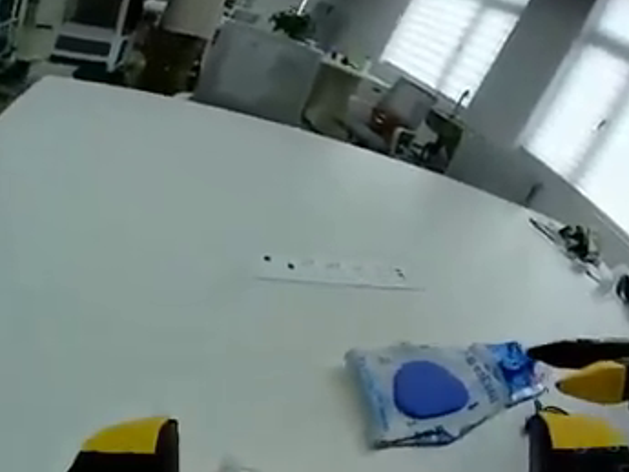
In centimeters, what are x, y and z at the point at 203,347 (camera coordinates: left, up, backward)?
(10.9, -10.5, -35.0)

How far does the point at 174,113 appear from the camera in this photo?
0.790 m

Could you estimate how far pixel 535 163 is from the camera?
249.3cm

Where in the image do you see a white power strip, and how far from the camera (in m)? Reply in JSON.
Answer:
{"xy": [334, 270], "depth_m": 0.548}

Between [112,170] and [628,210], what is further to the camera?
[628,210]

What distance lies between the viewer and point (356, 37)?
4.830m

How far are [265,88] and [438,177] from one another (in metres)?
0.813

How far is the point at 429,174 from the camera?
4.094ft

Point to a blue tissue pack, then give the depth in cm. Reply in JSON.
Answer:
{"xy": [513, 365], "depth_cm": 47.6}

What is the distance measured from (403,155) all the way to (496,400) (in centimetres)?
262.0

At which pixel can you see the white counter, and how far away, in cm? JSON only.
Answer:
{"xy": [70, 257], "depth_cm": 35.9}

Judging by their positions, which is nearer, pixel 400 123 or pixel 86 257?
pixel 86 257

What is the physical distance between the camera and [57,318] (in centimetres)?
29.6

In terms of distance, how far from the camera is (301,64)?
1.542 metres

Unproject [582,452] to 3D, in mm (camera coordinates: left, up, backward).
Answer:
(-74, -61, -75)

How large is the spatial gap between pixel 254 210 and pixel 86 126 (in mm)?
363

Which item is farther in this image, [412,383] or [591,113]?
[591,113]

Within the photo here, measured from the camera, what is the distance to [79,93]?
0.696 m

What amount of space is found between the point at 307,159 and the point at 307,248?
14.13 inches

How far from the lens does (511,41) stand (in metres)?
2.721
